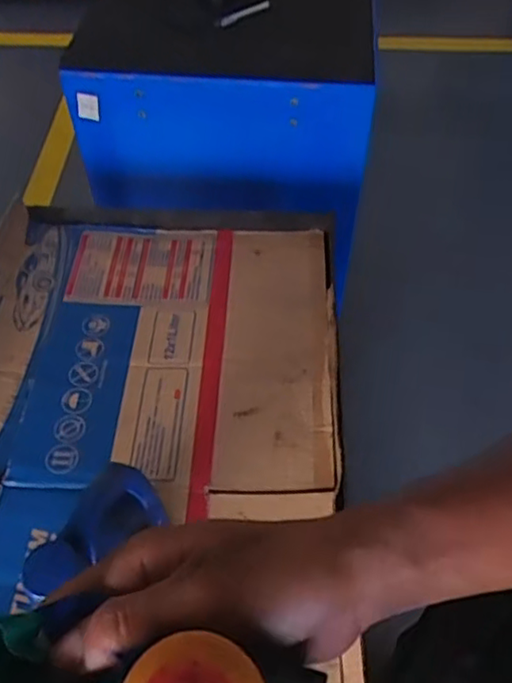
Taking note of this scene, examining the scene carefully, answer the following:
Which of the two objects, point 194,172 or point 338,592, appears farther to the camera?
point 194,172

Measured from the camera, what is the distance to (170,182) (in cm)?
105.9

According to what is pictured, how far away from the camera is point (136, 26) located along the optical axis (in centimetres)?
116.4

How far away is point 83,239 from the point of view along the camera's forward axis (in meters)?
0.89

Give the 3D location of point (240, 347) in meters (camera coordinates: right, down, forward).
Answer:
(-0.020, 0.007, 0.783)

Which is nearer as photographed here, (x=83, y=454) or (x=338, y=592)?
(x=338, y=592)

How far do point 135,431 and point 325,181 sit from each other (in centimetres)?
53.8

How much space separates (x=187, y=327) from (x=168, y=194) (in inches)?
15.05

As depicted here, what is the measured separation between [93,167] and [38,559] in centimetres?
78.5

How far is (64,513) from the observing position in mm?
664

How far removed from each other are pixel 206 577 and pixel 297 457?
0.45 m

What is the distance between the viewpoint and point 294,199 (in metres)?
1.06

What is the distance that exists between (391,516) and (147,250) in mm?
653

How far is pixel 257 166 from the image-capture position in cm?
100.6

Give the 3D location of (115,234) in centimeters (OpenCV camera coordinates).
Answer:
(-20.6, -15.7, 89.9)

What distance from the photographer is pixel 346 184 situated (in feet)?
3.33

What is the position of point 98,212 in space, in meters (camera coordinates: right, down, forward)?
(-0.238, -0.195, 0.930)

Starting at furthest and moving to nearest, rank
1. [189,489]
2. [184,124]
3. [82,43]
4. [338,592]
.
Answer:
1. [82,43]
2. [184,124]
3. [189,489]
4. [338,592]

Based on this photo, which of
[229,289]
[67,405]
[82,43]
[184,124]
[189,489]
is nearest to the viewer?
[189,489]

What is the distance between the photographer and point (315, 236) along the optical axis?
35.00 inches

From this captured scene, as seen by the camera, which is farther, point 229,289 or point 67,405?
point 229,289

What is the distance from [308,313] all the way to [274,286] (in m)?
0.07

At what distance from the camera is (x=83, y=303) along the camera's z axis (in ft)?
2.71
